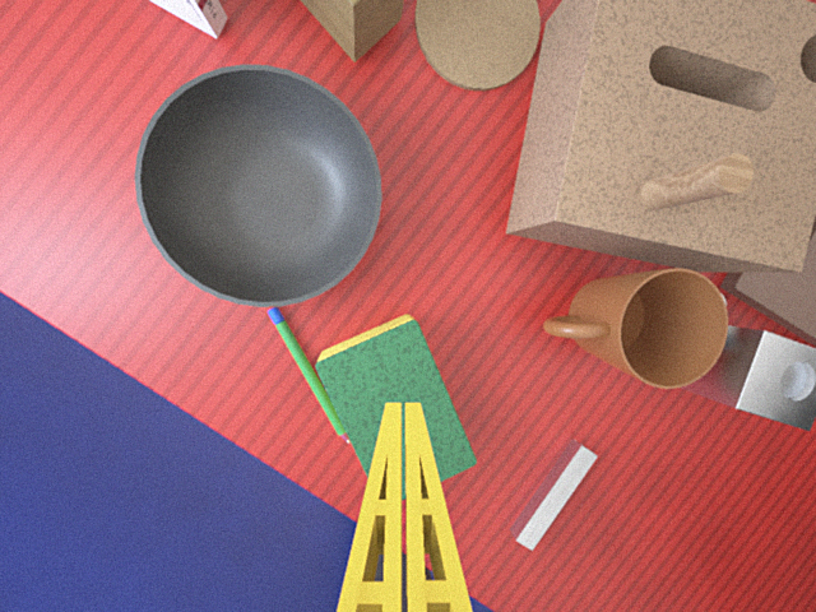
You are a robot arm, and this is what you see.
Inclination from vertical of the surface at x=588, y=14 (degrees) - 0 degrees
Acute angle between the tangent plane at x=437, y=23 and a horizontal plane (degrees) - 0 degrees
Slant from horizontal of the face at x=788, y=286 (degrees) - 0 degrees
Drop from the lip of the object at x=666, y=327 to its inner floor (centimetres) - 6 cm
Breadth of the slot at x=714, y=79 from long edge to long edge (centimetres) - 2 cm
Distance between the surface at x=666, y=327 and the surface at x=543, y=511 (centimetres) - 17 cm
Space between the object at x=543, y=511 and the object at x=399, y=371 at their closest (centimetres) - 8 cm
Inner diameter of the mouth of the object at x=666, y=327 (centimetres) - 7 cm
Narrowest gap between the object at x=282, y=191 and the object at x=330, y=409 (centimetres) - 2 cm
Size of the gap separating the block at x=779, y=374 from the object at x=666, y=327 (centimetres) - 4 cm
